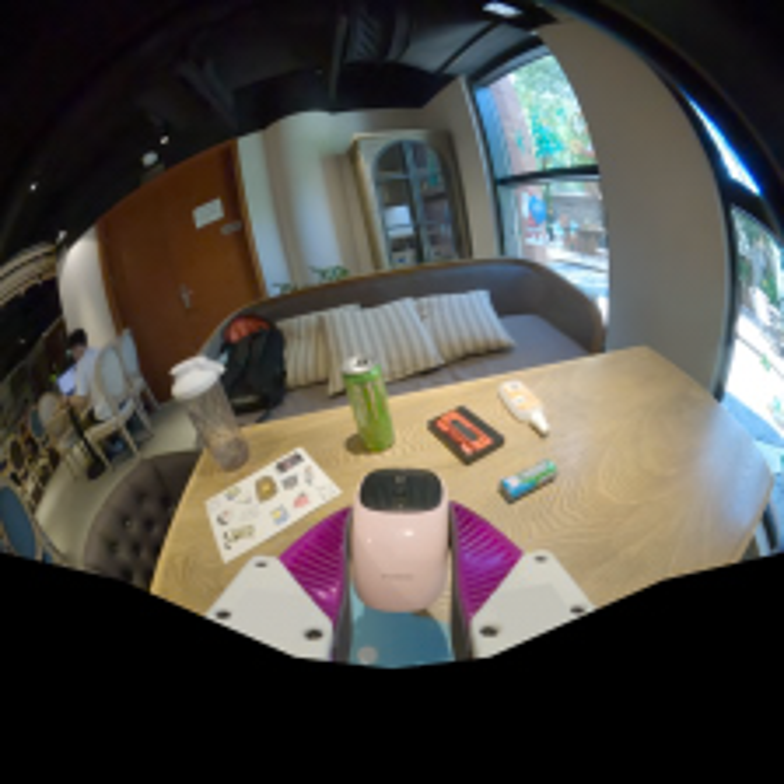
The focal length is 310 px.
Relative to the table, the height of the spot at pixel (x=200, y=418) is 0.13 m.
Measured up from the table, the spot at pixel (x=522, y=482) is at 0.02 m.
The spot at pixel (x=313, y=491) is 0.00 m above the table.
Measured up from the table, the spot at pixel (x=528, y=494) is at 0.00 m.
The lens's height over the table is 0.34 m.
